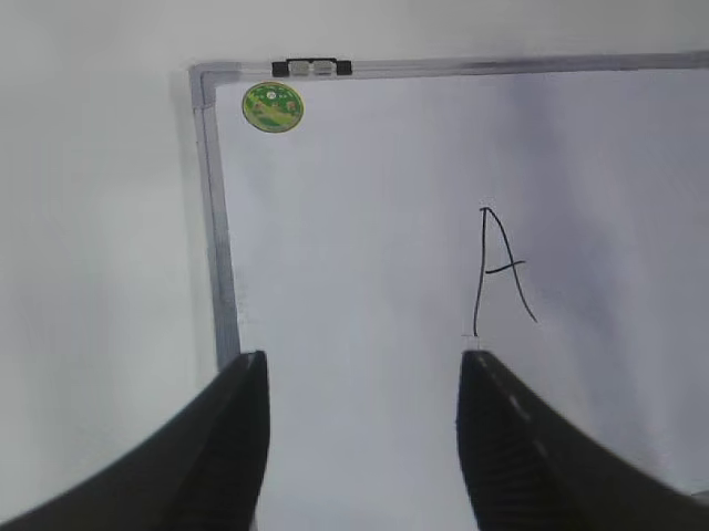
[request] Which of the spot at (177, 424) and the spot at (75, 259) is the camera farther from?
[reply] The spot at (75, 259)
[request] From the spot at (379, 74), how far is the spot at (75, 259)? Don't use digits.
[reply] Thirty-two centimetres
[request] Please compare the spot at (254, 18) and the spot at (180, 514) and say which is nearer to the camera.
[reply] The spot at (180, 514)
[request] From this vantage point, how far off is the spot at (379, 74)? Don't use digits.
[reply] Fifty-four centimetres
